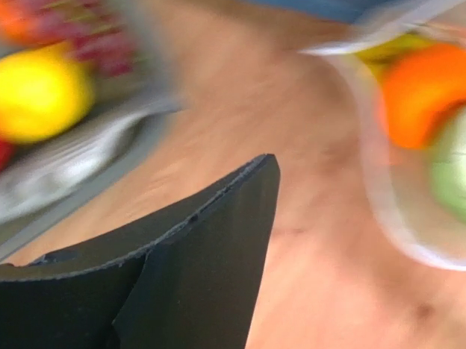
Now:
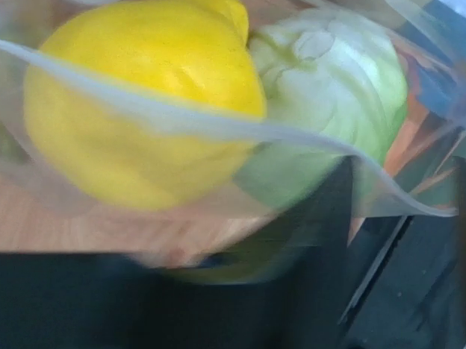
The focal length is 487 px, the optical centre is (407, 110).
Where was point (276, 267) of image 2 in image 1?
on the gripper
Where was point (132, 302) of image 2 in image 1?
on the gripper
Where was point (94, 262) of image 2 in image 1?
on the gripper
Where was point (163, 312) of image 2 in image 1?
on the gripper
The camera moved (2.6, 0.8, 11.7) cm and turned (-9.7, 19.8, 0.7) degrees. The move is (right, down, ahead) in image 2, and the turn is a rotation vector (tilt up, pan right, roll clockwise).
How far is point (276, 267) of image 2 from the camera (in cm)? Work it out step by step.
In image 1: it moves with the camera, so can't triangulate
Depth by eye ≈ 6.9 cm
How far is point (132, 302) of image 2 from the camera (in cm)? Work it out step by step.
In image 1: it moves with the camera, so can't triangulate
Depth by eye ≈ 3.5 cm
